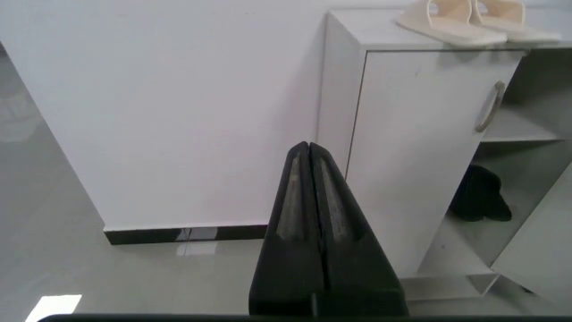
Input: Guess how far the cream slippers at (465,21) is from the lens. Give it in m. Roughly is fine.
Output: 0.39 m, roughly.
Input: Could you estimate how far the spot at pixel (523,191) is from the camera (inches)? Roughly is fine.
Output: 24 in, roughly.
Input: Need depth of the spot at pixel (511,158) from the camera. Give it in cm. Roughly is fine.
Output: I'd estimate 63 cm.
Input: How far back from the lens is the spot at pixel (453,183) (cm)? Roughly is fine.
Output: Roughly 51 cm from the viewpoint.
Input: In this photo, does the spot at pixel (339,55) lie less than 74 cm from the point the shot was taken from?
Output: Yes.
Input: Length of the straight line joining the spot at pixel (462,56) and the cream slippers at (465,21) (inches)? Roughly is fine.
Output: roughly 2 in
